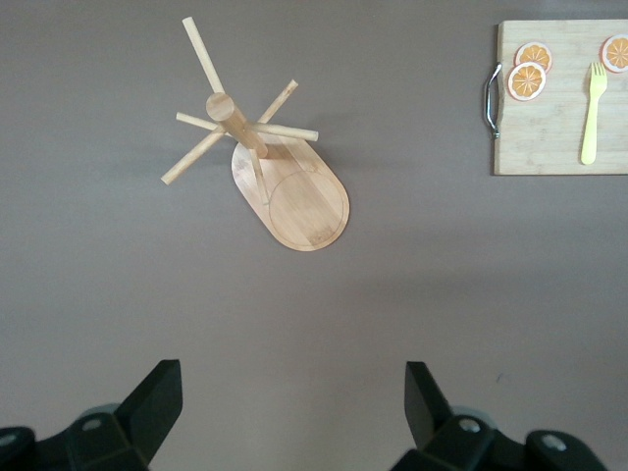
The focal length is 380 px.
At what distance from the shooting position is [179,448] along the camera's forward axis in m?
0.658

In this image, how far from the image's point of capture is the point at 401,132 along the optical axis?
0.616 meters

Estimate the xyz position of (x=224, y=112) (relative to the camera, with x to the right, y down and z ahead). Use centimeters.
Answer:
(-7.9, -10.9, 32.4)

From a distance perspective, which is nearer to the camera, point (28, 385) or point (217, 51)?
point (217, 51)

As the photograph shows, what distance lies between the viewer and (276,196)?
61.0 cm

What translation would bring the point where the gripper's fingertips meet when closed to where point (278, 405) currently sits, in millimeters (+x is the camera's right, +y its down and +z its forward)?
(-57, 225, 491)

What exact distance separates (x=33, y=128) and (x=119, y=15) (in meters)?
0.223

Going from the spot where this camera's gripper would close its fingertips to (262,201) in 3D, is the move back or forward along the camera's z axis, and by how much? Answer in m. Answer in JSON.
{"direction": "forward", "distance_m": 0.414}

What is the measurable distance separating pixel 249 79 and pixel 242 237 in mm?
252

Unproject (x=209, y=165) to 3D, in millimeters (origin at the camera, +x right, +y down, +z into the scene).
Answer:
(-173, -120, 612)

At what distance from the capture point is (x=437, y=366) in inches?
25.81

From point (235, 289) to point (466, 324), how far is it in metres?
0.396

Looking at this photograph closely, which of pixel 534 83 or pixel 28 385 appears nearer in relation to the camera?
pixel 534 83

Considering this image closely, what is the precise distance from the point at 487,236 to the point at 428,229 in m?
0.102

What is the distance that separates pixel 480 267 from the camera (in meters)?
0.641

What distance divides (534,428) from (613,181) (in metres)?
0.451

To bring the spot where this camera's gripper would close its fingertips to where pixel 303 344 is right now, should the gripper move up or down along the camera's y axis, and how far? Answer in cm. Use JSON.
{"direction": "down", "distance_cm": 11.6}

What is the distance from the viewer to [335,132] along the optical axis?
613 mm

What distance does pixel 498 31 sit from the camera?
1.974 ft

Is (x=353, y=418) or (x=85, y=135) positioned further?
(x=353, y=418)

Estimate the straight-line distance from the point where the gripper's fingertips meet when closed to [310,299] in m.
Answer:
0.475

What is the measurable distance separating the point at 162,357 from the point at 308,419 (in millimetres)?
272

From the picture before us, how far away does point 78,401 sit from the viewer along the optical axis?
64.3cm

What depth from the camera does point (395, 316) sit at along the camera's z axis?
64.5 centimetres

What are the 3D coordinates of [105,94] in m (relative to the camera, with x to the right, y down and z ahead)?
(-0.335, -0.230, 0.597)
